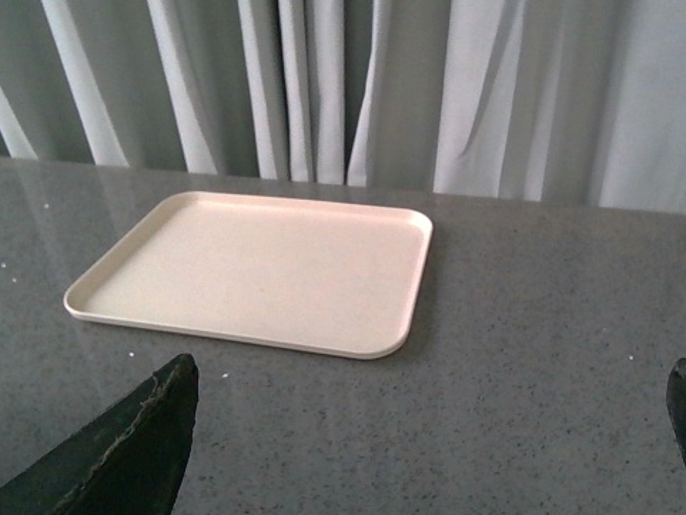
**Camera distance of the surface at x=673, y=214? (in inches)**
24.2 inches

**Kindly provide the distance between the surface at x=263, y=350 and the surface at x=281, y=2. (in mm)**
364 millimetres

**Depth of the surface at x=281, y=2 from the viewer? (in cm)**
59.2 centimetres

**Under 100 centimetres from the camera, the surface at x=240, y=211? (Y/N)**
Y

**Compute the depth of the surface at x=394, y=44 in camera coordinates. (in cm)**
60.0 centimetres

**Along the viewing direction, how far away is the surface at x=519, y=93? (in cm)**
56.8 centimetres

